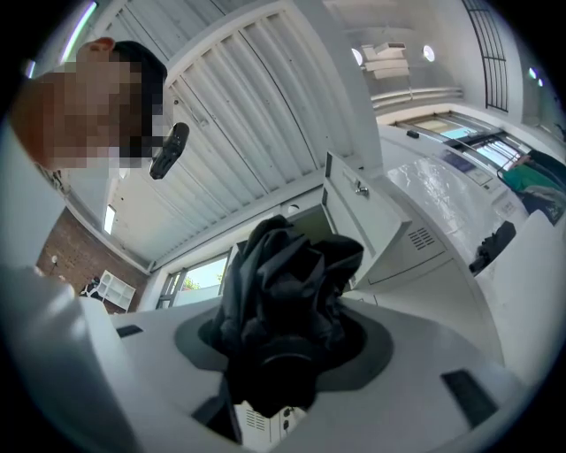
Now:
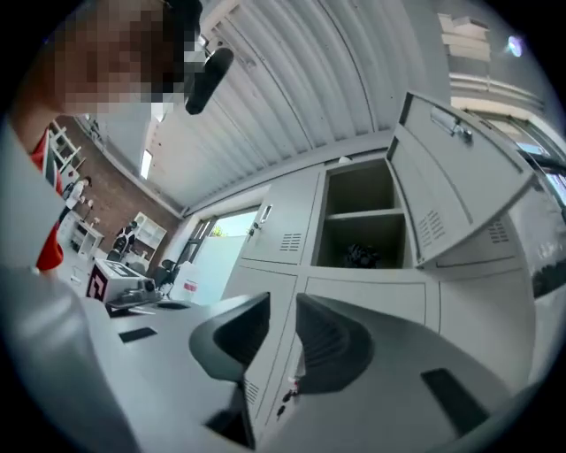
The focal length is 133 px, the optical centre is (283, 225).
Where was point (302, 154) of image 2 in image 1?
[259, 199]
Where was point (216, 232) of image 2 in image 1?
[187, 284]
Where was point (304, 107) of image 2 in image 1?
[255, 158]
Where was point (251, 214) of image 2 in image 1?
[220, 262]
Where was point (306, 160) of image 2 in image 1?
[264, 204]
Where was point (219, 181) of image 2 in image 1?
[184, 233]
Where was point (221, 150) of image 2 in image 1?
[183, 203]
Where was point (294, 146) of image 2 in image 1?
[251, 193]
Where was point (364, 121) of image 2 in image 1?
[307, 162]
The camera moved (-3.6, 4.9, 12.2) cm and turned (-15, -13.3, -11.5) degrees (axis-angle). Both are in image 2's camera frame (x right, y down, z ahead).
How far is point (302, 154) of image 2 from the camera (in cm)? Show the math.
Same point in image 1: (259, 199)
Lens distortion: small
Corrected for the turn = (259, 199) rotated by (15, 13.3, 11.5) degrees = (299, 159)
Parallax in y = 159 − 154 = 5 px, too small to triangulate
Depth ≈ 153.6 cm
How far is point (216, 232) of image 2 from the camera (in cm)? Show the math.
Same point in image 1: (187, 284)
Lens distortion: too large to triangulate
Depth ≈ 265.3 cm
